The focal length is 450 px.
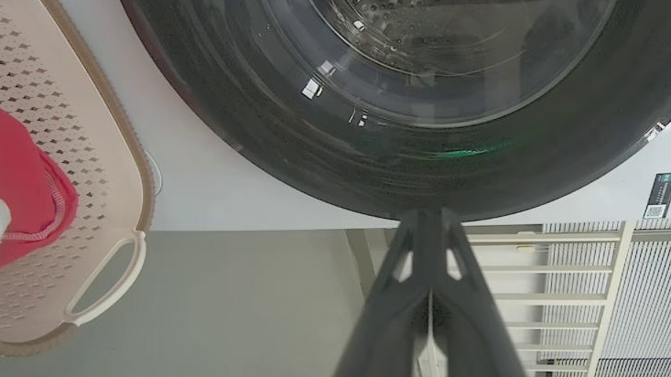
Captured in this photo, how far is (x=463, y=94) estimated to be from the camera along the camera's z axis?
410 mm

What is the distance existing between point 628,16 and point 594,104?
0.075 meters

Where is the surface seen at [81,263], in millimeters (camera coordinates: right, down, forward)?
(-229, 67, 468)

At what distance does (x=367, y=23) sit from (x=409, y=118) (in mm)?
98

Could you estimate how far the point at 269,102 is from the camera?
1.323 ft

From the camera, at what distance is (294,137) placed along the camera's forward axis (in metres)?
0.415

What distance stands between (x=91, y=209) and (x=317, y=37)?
0.932 ft

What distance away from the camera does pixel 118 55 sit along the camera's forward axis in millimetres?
447

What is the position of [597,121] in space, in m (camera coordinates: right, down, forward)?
(0.220, -0.055, 0.342)

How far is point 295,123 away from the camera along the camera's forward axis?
412 mm

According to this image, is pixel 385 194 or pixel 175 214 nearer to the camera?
pixel 385 194

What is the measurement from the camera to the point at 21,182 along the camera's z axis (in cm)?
38.9

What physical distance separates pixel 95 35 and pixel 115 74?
3.9cm

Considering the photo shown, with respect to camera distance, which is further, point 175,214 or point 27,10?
point 175,214

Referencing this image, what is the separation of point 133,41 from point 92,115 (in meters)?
0.085

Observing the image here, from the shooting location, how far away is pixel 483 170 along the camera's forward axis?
39.8 centimetres

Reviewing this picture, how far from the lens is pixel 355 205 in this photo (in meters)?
0.439

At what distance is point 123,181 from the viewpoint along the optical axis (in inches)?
19.45

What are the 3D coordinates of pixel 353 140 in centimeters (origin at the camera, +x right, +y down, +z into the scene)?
(1.8, -4.4, 42.2)

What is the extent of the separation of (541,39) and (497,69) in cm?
4.8
